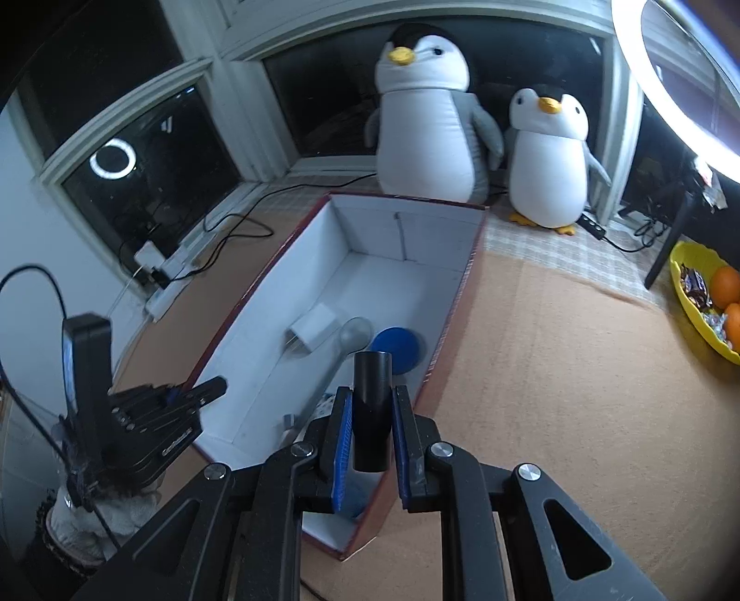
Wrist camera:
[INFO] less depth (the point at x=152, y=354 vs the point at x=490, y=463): the point at x=490, y=463
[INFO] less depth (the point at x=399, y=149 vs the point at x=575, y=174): the point at x=575, y=174
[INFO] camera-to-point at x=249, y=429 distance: 11.1 inches
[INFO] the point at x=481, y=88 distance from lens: 12.0 inches
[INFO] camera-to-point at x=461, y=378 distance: 10.6 inches
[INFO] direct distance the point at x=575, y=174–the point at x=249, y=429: 20.1 inches
